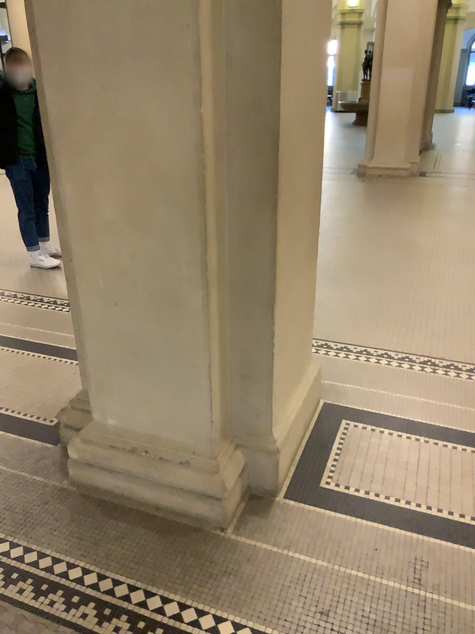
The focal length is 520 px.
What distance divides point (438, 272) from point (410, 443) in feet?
8.22

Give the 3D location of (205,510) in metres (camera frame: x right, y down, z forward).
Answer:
(-0.12, 0.75, 1.96)

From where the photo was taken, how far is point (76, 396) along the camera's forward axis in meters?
2.71

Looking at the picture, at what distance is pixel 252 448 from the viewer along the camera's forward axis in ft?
6.84

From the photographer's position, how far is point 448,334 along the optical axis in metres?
3.43

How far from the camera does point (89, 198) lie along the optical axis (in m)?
1.74

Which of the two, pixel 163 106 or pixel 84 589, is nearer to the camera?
pixel 163 106

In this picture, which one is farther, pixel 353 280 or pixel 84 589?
pixel 353 280

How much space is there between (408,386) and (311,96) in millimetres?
1649

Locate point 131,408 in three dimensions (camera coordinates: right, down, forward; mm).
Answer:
(-411, 384, 2039)

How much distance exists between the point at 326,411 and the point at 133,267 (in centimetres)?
134

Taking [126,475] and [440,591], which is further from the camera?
[126,475]

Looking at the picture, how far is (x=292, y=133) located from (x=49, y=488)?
167 centimetres

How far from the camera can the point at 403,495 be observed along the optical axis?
6.84 ft

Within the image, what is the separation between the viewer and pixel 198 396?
1.90 metres

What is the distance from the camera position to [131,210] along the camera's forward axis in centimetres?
169

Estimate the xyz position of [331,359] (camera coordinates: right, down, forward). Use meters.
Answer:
(0.57, 0.29, 3.14)

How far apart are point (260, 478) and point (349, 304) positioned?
210cm

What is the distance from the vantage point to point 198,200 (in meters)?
1.62

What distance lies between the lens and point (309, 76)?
6.04ft

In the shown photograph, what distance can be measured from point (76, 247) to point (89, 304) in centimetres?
21

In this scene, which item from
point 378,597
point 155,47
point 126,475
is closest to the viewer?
point 155,47

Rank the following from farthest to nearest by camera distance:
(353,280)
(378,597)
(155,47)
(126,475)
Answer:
(353,280), (126,475), (378,597), (155,47)
